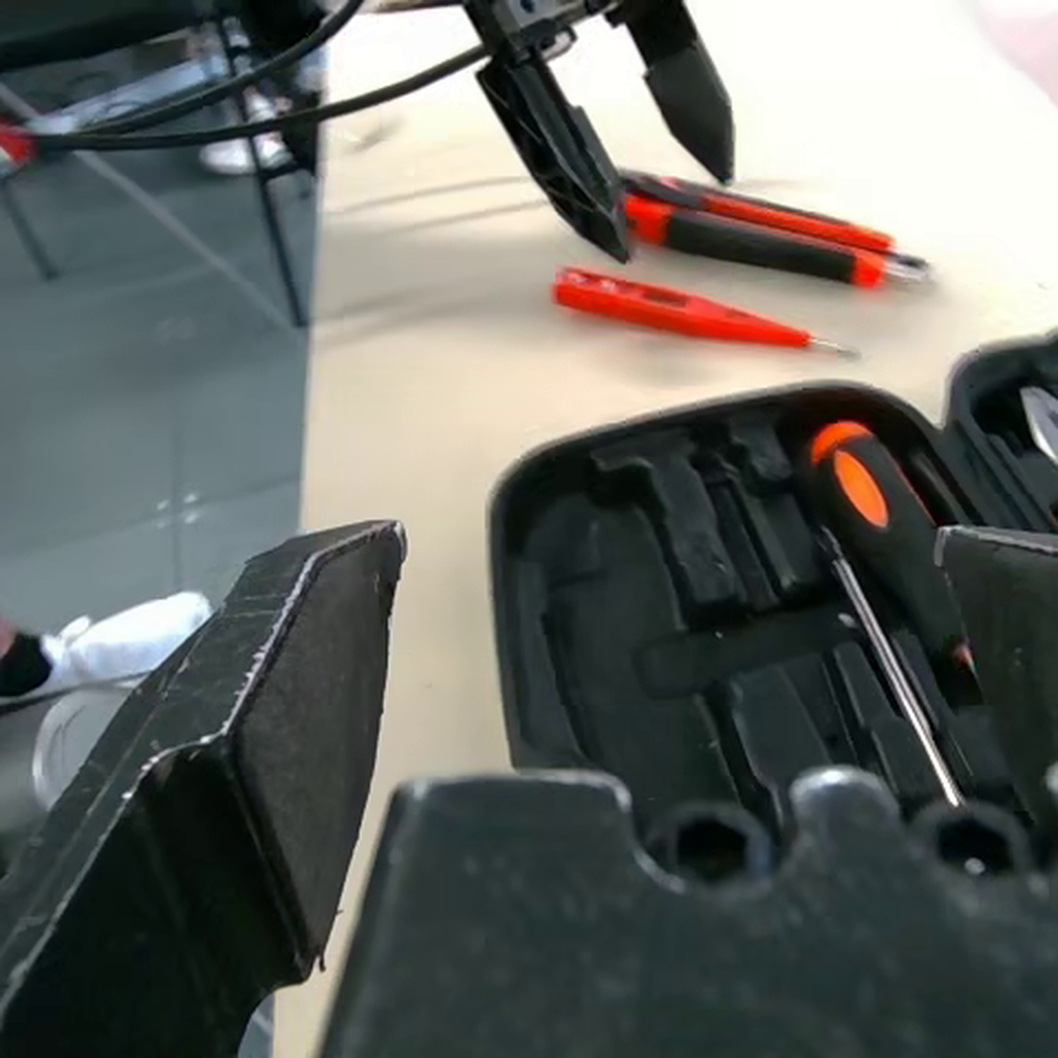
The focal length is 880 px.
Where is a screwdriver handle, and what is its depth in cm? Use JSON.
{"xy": [882, 527], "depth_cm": 25.2}
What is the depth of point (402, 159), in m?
0.449
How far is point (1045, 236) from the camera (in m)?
0.376
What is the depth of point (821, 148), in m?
0.434
